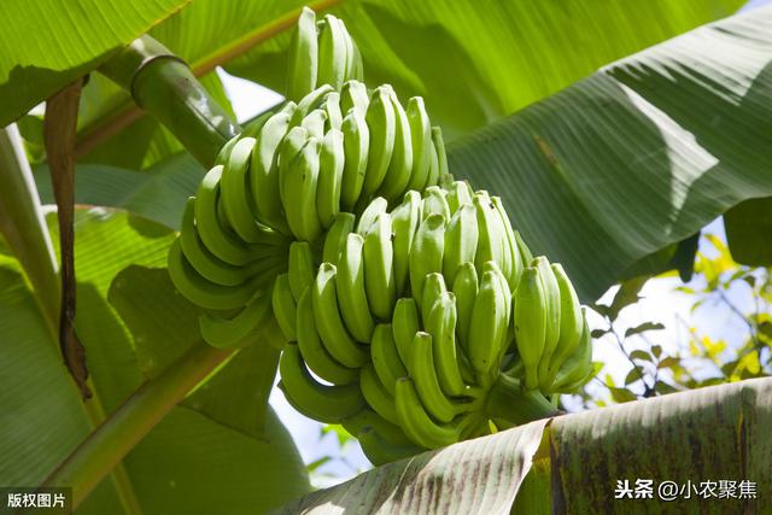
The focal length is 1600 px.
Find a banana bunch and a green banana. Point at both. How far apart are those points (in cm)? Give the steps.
Banana bunch: at (374, 265), depth: about 209.7 cm
Green banana: at (550, 314), depth: about 205.5 cm
Gap in the image plane: about 23.4 cm
Depth gap = 209.7 - 205.5 = 4.2 cm
Distance = sqrt(gap in the image plane^2 + depth gap^2) = sqrt(23.4^2 + 4.2^2) = 23.8 cm
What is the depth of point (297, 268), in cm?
217.3
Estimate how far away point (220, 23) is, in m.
2.944
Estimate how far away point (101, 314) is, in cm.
305.2
